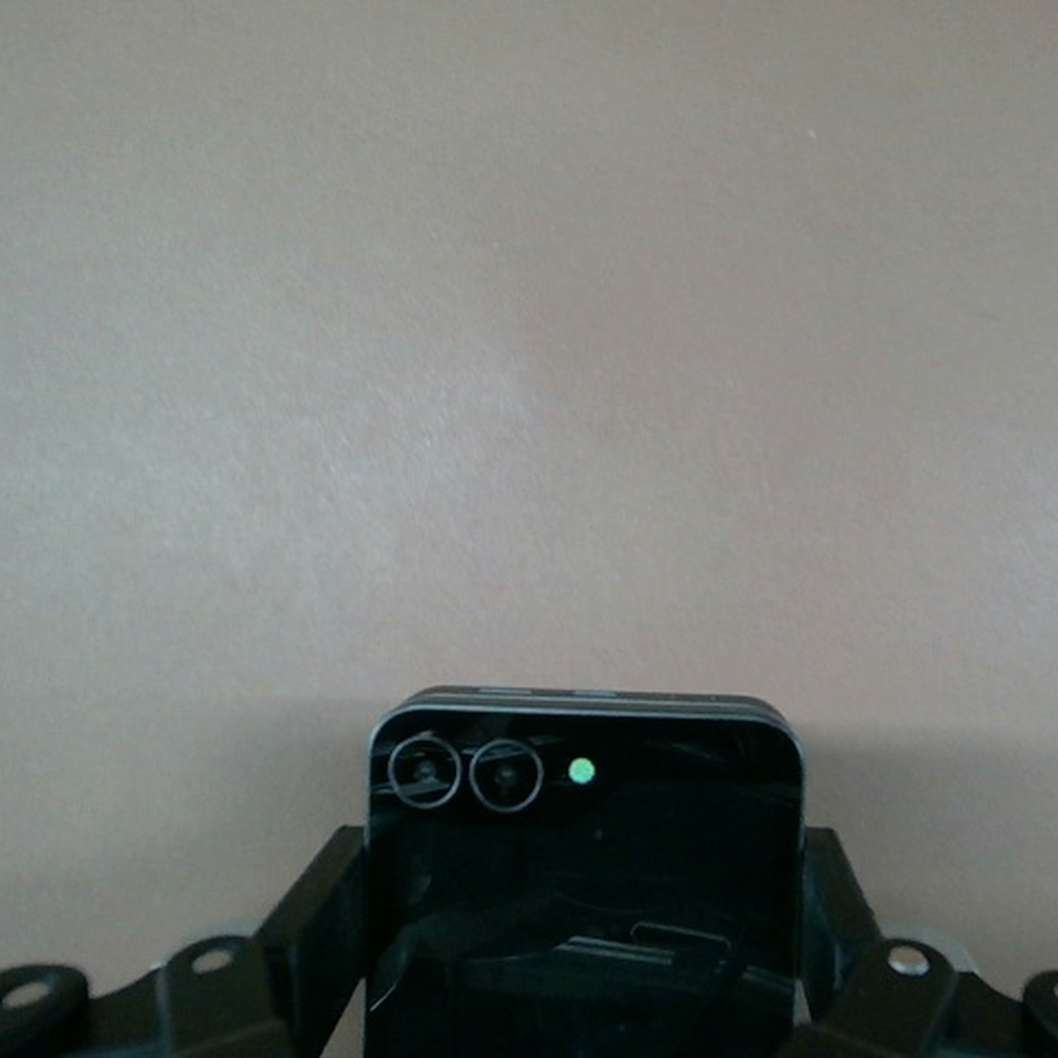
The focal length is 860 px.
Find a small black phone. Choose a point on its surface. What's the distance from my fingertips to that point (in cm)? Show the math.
Where the fingertips would meet: pixel (585, 861), depth ~ 16.4 cm
Small black phone: pixel (585, 854), depth ~ 13.5 cm
Ahead = object depth - fingertip depth = 13.5 - 16.4 = -2.9 cm
Right of the fingertips ~ 0.2 cm
Down from the fingertips ~ -1.2 cm
Distance = sqrt(ahead**2 + right**2 + down**2) = sqrt((-2.9)**2 + 0.2**2 + (-1.2)**2) = 3.1 cm
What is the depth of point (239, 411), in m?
0.190
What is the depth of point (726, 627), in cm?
19.9
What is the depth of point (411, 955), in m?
0.135
